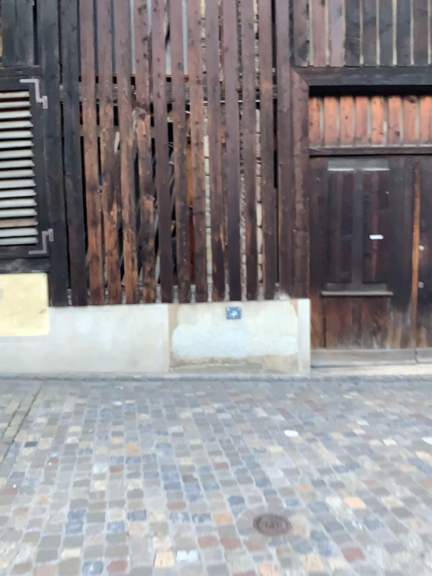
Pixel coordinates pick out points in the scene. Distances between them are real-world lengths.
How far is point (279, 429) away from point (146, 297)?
197cm

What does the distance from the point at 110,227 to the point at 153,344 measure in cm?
123

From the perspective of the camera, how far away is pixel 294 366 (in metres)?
4.98

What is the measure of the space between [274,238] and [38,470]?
304 centimetres

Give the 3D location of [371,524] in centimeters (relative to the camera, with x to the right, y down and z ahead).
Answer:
(76, 117, 234)

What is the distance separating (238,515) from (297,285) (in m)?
2.81

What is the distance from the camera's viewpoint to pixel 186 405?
13.2 ft

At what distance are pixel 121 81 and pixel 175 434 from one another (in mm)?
3302

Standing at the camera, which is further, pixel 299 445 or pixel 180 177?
pixel 180 177

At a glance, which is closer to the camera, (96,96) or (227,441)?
(227,441)

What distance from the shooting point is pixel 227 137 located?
4.79m

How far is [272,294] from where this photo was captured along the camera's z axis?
4.90m

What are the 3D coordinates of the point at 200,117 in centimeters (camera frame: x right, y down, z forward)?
(-15, -162, 476)

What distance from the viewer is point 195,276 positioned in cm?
484

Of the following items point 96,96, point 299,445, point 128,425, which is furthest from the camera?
point 96,96

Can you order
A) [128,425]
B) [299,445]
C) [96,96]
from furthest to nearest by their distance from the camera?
[96,96] → [128,425] → [299,445]

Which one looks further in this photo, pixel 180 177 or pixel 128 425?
pixel 180 177

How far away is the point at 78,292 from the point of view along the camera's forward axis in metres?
4.75

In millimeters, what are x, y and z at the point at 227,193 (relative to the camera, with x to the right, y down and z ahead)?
(121, -875, 4809)

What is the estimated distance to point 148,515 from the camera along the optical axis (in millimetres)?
2416

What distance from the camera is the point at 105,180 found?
470cm

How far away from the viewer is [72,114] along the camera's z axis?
4.63 m

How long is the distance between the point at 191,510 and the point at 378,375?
304cm
